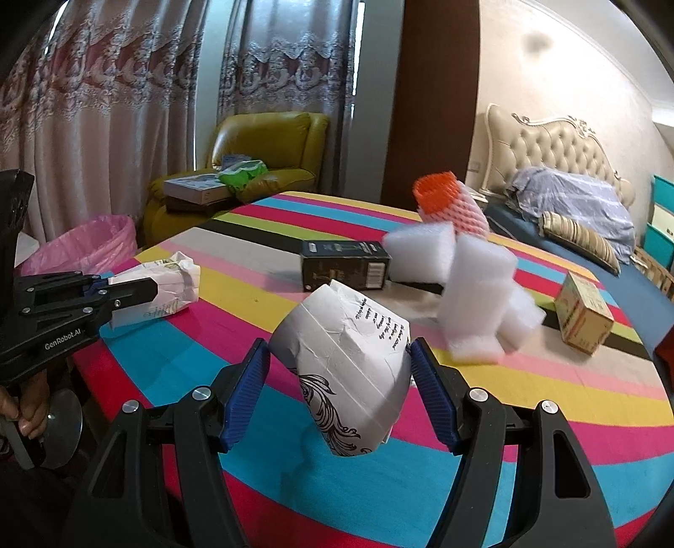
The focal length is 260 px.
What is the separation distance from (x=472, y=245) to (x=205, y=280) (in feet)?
0.868

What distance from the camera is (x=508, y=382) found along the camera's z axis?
0.167 metres

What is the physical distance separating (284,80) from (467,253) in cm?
205.8

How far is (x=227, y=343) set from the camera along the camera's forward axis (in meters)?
0.188

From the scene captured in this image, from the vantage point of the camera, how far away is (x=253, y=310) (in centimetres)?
22.6

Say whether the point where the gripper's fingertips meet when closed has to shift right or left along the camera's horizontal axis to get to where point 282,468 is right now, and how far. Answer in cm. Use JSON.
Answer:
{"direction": "left", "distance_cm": 3.2}

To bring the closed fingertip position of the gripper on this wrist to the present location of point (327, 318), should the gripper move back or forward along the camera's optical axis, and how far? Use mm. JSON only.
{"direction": "back", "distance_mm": 23}

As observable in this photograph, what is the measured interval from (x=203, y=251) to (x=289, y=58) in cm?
196.8

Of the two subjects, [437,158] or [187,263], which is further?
[437,158]

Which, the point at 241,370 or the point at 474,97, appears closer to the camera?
the point at 241,370

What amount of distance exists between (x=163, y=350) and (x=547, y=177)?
6.349 feet

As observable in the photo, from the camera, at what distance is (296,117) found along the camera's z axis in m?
1.452

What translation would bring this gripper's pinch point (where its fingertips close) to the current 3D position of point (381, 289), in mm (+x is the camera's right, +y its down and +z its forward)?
(42, -26, 138)

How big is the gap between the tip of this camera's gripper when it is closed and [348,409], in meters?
0.040

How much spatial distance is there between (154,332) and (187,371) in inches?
2.39

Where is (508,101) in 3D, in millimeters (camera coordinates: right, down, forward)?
(1322, -1390, 1346)

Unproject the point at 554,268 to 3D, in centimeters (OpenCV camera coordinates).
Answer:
(42.2, -2.2, 38.1)

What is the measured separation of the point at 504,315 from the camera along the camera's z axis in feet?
0.654

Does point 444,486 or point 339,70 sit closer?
point 444,486

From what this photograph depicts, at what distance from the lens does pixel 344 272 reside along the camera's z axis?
9.82 inches

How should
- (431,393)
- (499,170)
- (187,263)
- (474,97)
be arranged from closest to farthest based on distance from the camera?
(431,393) → (187,263) → (474,97) → (499,170)

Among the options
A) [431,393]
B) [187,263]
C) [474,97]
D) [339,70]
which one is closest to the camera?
[431,393]

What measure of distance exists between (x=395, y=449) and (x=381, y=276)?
0.551ft

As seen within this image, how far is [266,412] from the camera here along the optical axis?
0.142 meters

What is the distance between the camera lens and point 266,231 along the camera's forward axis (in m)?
0.387

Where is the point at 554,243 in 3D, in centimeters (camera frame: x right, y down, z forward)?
(110.2, -18.3, 98.6)

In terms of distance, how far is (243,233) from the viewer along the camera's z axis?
37.6 centimetres
